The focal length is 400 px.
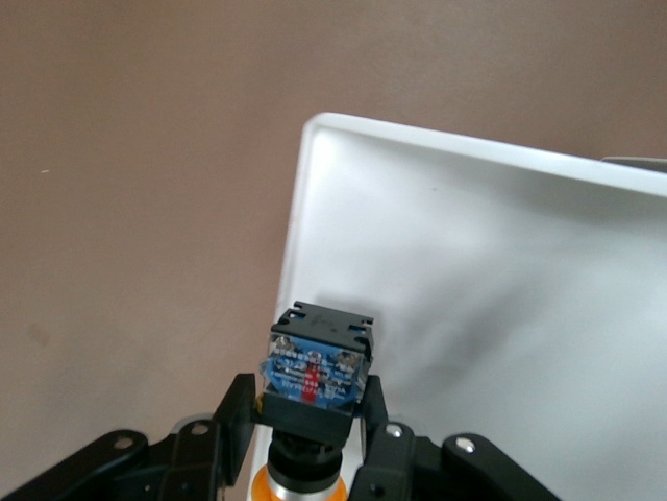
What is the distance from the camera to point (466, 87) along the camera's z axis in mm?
340

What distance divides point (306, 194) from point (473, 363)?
100mm

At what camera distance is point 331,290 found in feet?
0.583

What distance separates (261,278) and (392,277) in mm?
278

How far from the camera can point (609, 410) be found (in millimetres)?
160

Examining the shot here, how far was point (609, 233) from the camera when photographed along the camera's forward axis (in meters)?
0.139

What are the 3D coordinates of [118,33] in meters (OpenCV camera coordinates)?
(-0.212, -0.212, 0.388)

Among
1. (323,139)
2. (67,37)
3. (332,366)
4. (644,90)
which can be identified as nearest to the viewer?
(332,366)

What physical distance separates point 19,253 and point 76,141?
0.173m

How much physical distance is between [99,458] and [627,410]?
185mm

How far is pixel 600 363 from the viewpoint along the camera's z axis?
0.514ft

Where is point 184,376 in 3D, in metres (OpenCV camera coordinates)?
(-0.184, 0.151, 0.488)

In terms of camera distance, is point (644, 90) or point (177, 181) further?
point (177, 181)

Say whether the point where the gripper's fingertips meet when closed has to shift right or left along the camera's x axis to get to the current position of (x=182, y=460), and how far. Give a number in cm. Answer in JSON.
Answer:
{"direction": "left", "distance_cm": 2.9}

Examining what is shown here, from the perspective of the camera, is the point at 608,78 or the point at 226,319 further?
the point at 226,319

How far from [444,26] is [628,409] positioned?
0.996ft

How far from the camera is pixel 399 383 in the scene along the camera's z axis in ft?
0.599

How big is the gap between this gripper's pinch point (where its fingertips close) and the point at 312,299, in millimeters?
42

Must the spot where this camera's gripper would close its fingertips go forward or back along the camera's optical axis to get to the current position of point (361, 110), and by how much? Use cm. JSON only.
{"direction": "forward", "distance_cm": 19.9}

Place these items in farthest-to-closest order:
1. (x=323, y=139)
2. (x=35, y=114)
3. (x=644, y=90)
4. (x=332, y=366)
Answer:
(x=35, y=114)
(x=644, y=90)
(x=323, y=139)
(x=332, y=366)

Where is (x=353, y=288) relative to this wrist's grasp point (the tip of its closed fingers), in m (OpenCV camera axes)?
(0.019, -0.044, 0.013)

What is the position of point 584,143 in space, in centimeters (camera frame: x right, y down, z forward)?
(20.6, -9.0, 33.3)

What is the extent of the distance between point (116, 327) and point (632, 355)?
20.14 inches

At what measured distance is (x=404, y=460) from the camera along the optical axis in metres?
0.103

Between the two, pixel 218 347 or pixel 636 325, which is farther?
pixel 218 347

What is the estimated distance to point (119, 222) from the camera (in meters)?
0.447

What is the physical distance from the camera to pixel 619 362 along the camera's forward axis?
0.506 feet
